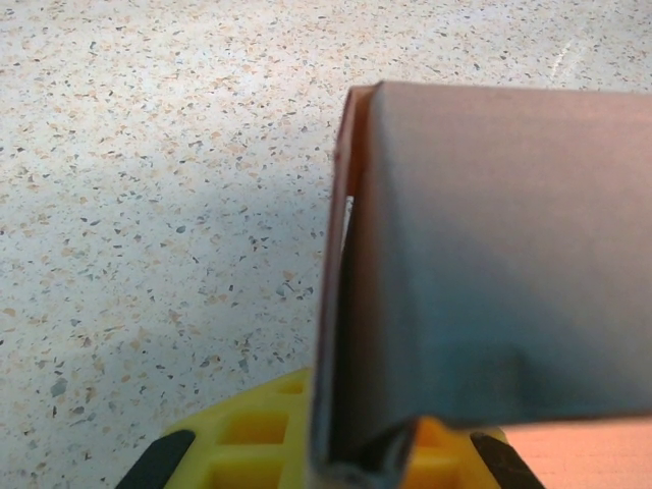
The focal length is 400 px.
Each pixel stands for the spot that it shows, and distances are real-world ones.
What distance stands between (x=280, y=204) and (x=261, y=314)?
1.82 inches

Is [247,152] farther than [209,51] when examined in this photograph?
No

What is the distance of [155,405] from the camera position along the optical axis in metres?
0.12

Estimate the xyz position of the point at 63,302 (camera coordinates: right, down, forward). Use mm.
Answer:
(-87, 19, 131)

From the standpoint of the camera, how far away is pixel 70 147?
165 mm

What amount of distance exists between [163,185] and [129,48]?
9.5 cm

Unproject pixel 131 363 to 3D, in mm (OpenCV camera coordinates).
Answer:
(-60, 37, 122)

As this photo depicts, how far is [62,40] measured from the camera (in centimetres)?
20.0

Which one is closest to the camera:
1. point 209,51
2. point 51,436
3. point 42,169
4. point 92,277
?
point 51,436

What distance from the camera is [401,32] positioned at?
0.23 metres

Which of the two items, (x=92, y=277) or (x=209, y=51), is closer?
(x=92, y=277)

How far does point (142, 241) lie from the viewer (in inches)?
5.69

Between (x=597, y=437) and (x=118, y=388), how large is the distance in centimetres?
14.6

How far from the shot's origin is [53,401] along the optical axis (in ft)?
0.38

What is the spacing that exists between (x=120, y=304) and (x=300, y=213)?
2.80 inches

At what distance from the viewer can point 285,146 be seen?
0.572 feet

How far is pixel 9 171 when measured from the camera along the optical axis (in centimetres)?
15.6
